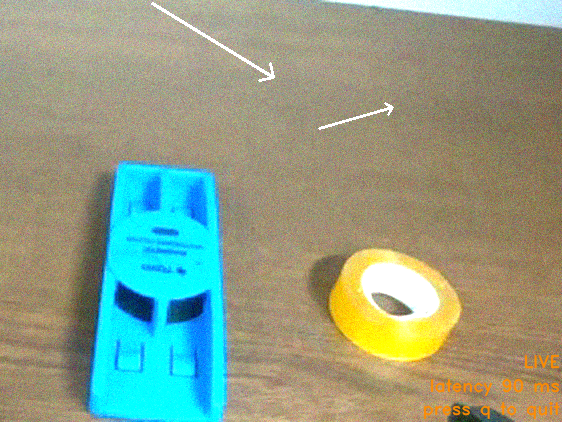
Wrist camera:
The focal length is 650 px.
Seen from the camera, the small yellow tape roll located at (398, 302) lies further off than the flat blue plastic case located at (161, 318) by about 7 cm.
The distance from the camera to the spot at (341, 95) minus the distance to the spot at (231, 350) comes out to 21 cm.
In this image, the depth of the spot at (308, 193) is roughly 40 cm.
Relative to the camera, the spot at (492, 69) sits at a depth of 59 cm.
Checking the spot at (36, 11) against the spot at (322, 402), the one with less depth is the spot at (322, 402).
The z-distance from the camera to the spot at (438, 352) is 33 cm.
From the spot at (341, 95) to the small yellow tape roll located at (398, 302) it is 20 cm.
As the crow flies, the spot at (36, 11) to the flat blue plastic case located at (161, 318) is 34 cm.
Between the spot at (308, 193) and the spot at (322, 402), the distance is 14 cm.
